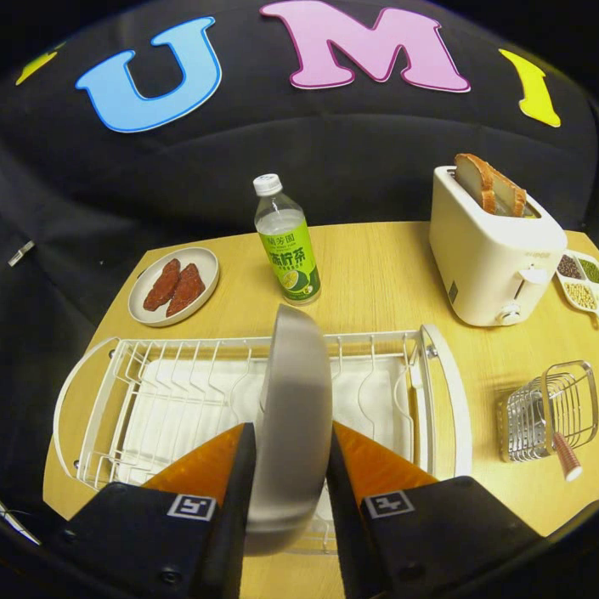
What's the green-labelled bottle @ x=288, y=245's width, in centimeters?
5.5 cm
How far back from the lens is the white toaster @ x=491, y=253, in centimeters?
21.6 cm
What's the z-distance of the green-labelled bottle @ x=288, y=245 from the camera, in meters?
0.307 m
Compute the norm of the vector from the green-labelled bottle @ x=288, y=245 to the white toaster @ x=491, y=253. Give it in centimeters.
22.1 cm
